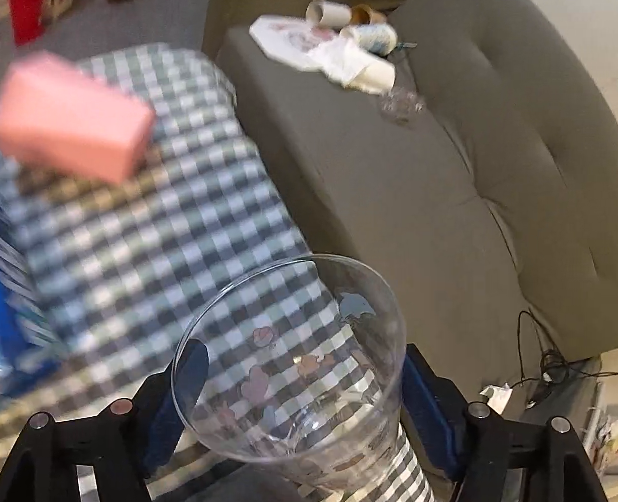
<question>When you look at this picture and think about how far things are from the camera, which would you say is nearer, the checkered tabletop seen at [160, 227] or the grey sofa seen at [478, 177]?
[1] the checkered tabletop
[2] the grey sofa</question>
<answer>1</answer>
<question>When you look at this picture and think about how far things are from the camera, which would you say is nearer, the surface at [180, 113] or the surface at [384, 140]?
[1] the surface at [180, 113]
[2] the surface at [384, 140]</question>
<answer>1</answer>
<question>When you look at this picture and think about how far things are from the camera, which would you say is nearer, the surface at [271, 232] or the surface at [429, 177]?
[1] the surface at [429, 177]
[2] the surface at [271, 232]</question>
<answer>2</answer>
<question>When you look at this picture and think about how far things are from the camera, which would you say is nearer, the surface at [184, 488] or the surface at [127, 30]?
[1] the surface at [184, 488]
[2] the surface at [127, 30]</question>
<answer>1</answer>
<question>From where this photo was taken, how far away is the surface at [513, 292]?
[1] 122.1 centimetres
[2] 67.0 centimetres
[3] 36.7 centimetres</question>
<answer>2</answer>
